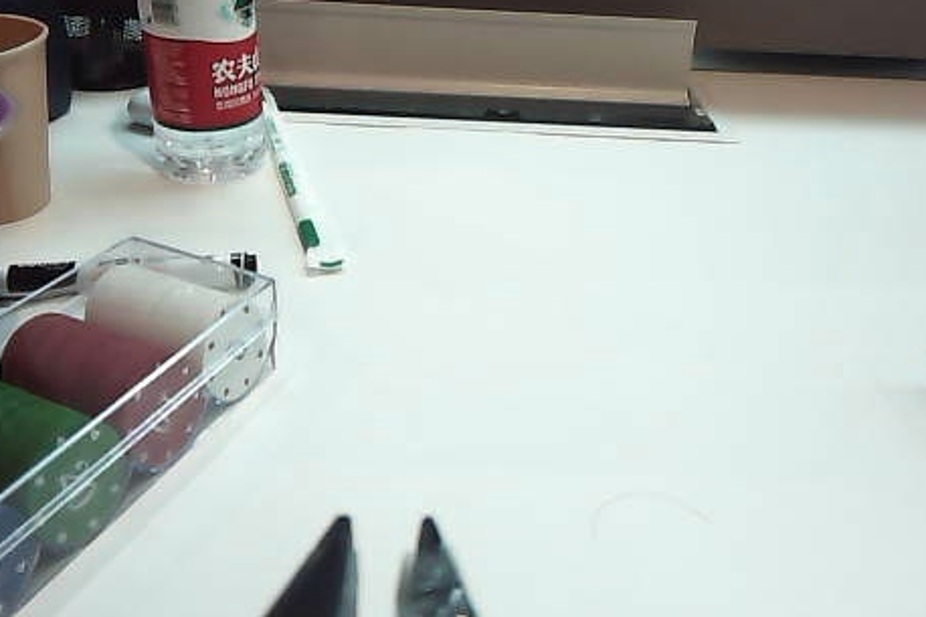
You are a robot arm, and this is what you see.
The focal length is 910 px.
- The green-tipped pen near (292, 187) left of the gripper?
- Yes
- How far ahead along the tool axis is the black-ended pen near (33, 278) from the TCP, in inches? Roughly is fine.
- Around 11 inches forward.
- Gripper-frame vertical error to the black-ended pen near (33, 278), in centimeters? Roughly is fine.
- In the end effector's frame, the vertical correction needed to align with the black-ended pen near (33, 278) is 16 centimeters down.
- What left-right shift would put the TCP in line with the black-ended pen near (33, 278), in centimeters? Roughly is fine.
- Best guess: 19 centimeters left.
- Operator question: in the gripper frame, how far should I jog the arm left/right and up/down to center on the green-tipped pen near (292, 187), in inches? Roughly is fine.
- The gripper should go 4 inches left and 7 inches down.
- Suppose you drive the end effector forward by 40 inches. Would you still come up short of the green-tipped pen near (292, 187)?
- No
